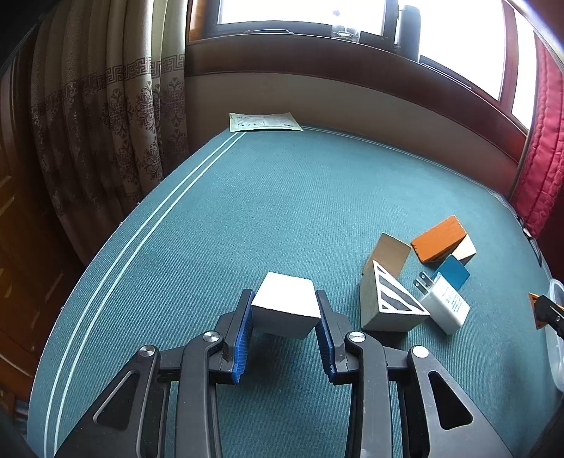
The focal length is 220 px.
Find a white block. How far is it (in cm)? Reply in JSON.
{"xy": [286, 303], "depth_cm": 9.6}
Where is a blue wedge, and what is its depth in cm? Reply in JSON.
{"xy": [455, 271], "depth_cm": 15.0}
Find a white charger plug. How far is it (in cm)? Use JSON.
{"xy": [442, 303], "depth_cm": 12.8}
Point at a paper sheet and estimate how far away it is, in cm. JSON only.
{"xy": [263, 122], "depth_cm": 40.6}
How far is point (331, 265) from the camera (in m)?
0.174
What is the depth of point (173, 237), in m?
0.178
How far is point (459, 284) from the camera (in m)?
0.146
